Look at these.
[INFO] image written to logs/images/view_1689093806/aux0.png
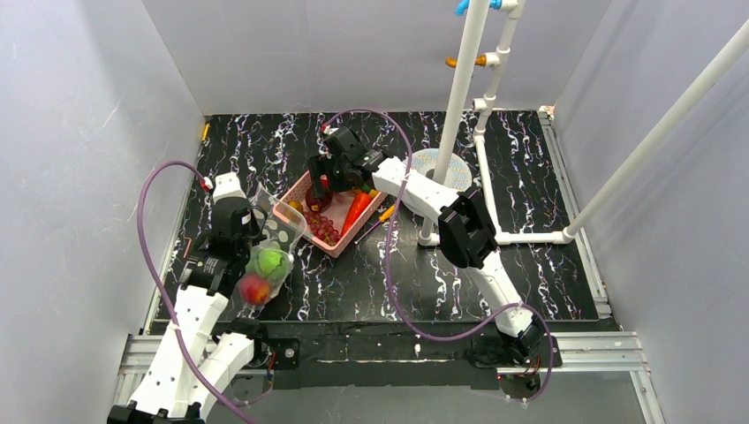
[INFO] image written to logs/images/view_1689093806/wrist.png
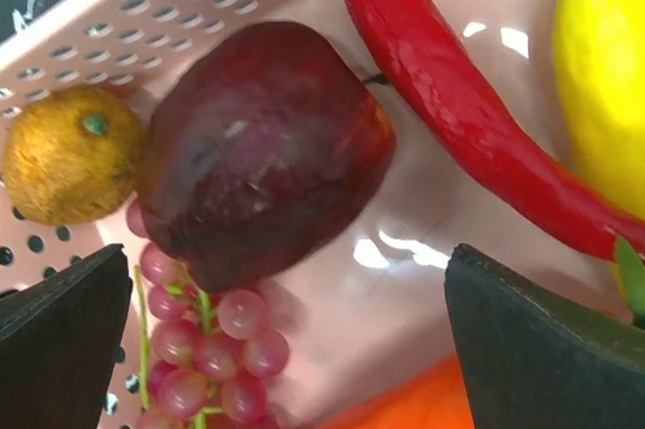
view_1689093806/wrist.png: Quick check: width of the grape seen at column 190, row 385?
Best guess: 18 mm.
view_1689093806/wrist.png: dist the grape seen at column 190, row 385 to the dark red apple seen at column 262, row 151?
About 105 mm apart.
